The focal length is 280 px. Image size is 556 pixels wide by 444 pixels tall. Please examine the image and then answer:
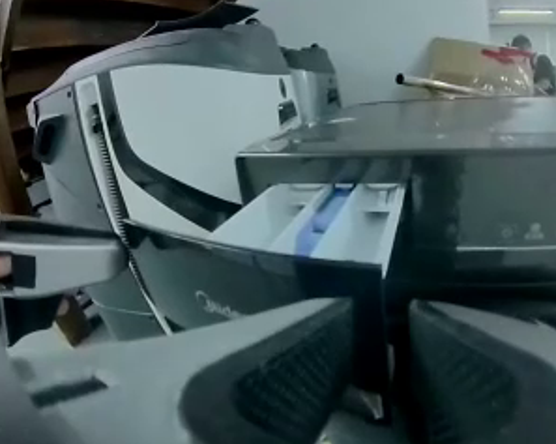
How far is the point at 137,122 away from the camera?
53.6 cm

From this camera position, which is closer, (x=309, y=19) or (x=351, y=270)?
(x=351, y=270)

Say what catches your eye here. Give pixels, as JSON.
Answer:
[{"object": "drawer", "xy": [321, 222]}]

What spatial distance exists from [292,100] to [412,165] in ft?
2.010

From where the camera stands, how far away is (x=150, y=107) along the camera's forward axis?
0.519 meters

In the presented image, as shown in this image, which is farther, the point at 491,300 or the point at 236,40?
the point at 236,40

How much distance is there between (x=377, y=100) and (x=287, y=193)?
1409mm

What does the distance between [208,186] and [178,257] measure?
42.1cm

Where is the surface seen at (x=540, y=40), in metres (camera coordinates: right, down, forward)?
(4.004, -2.877, 2.564)

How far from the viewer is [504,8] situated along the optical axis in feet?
8.293

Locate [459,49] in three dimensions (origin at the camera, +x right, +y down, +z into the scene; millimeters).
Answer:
(840, -844, 1010)

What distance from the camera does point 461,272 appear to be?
0.232 m

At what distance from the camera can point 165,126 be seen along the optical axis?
0.531 meters

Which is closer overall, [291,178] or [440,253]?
[440,253]

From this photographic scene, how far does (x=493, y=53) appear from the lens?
0.643 m

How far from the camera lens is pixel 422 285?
0.260 metres

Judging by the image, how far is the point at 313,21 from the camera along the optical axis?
1.354 meters

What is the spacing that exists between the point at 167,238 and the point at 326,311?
0.346 ft
